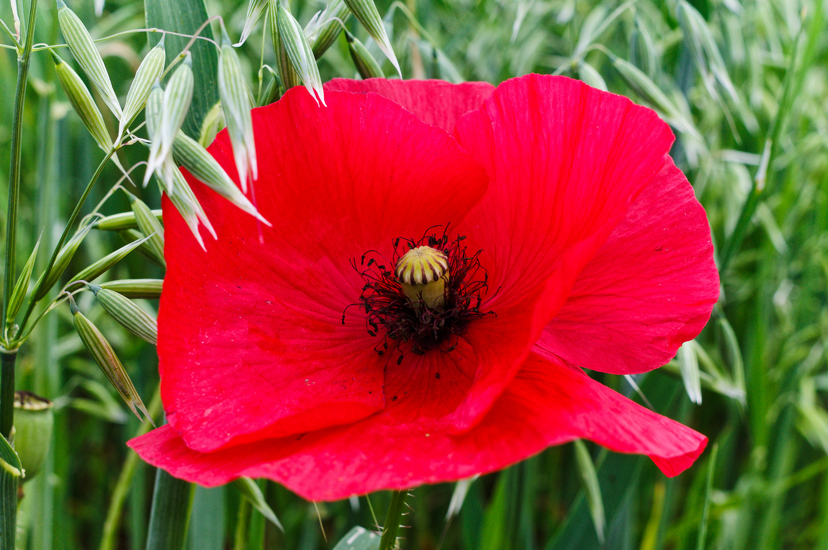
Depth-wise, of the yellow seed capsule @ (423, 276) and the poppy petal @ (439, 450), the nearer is the poppy petal.
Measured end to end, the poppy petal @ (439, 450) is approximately 6.7 centimetres.
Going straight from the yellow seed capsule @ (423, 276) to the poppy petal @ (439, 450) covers 3.6 centimetres.
